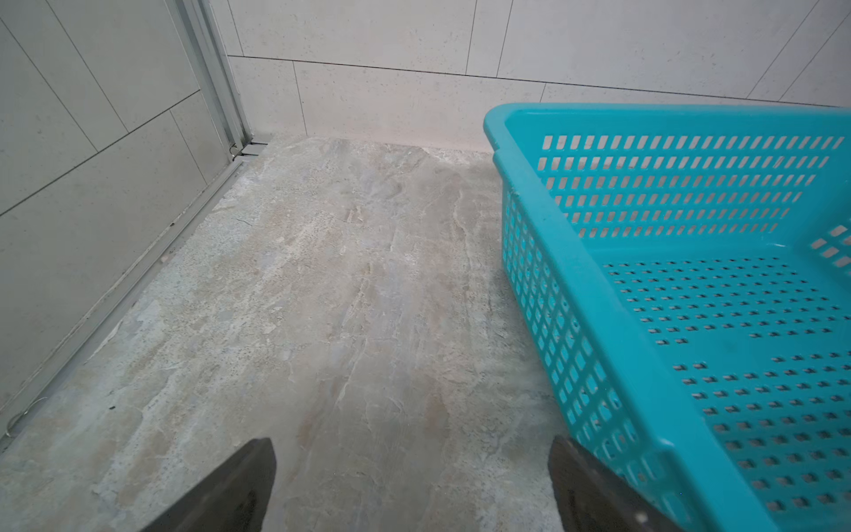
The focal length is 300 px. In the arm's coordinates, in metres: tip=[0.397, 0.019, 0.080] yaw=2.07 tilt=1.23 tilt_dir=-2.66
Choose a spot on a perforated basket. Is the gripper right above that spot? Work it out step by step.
Perforated basket: at (678, 237)
Going straight down, the gripper lands at: (413, 486)
Offset right in the image ≈ 0.230 m
Offset up in the image ≈ 0.169 m
Image right, in the arm's axes = (cos(yaw), sin(yaw)) = (cos(2.07), sin(2.07)) = (-0.479, 0.878)
Image up, in the arm's axes = (-sin(yaw), cos(yaw)) = (-0.878, -0.479)
Move = offset right × image right + offset up × image up = 0.230 × (-0.479, 0.878) + 0.169 × (-0.878, -0.479) = (-0.259, 0.121) m
Target = tip + move = (0.397, 0.019) + (-0.259, 0.121) = (0.138, 0.140) m
Distance to move = √((-0.259)² + 0.121²) = 0.286 m
Lined up (within 0.02 m)? 0.286 ≥ 0.02, so no
